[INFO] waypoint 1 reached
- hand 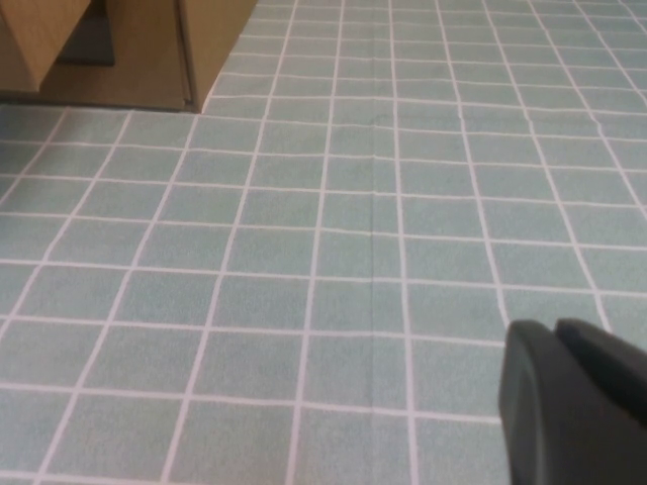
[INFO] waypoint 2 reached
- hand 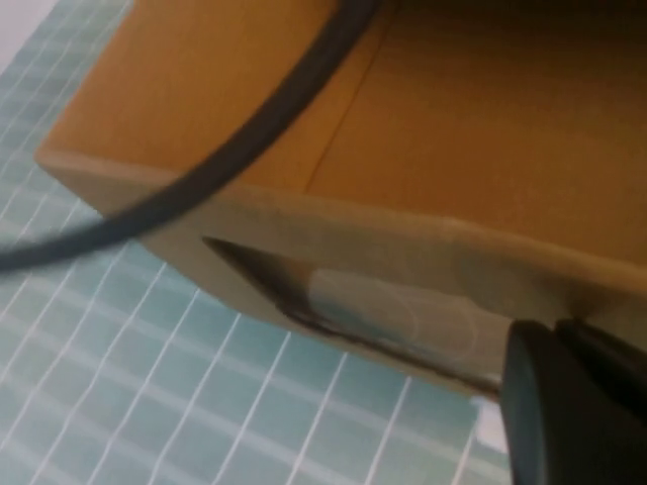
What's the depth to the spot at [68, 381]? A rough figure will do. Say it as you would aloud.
Four hundred ninety-four millimetres.
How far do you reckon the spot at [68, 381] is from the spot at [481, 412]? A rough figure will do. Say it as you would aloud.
Three hundred twenty-four millimetres.
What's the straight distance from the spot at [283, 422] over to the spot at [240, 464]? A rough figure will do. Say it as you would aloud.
Thirty-eight millimetres.
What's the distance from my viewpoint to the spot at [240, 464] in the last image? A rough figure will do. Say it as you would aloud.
Four hundred three millimetres.
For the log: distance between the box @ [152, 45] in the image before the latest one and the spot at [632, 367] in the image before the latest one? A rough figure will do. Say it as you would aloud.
Three hundred seventy-four millimetres.
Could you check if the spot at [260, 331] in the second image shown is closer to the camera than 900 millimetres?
Yes.
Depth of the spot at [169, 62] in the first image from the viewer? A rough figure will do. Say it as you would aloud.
Four hundred five millimetres.
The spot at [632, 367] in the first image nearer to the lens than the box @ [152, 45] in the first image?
Yes.
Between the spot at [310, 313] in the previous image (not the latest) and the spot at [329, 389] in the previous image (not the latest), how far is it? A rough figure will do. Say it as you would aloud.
Forty-four millimetres.
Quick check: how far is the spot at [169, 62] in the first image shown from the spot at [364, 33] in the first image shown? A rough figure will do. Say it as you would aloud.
Two hundred four millimetres.
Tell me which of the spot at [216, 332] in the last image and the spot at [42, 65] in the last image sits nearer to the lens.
The spot at [216, 332] in the last image.
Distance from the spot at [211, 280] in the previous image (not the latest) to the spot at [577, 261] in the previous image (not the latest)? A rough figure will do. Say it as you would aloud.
One hundred eighty-nine millimetres.
